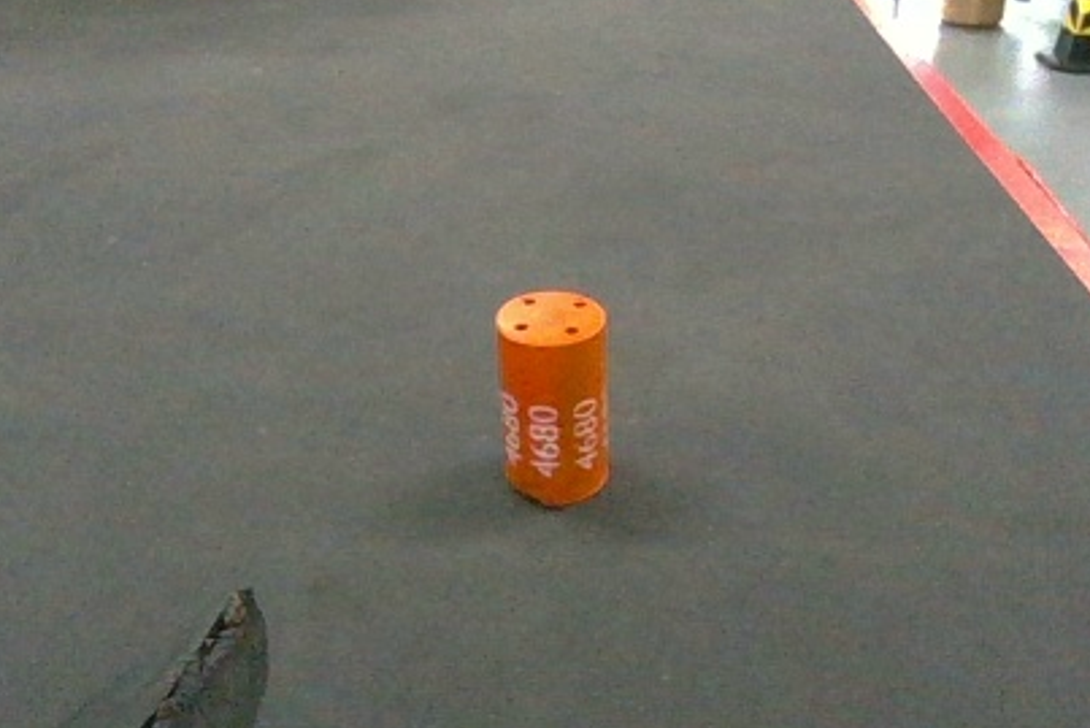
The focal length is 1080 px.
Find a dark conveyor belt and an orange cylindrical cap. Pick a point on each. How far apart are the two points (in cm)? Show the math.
Dark conveyor belt: pixel (123, 266), depth ≈ 66.2 cm
Orange cylindrical cap: pixel (550, 328), depth ≈ 42.5 cm
Difference in the image plane ≈ 27.7 cm
Depth difference = 66.2 − 42.5 = 23.7 cm
Distance = √(difference in the image plane² + depth difference²) = √(27.7² + 23.7²) = 36.5 cm
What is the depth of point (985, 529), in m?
0.438
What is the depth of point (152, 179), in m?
0.796
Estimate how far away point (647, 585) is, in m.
0.409
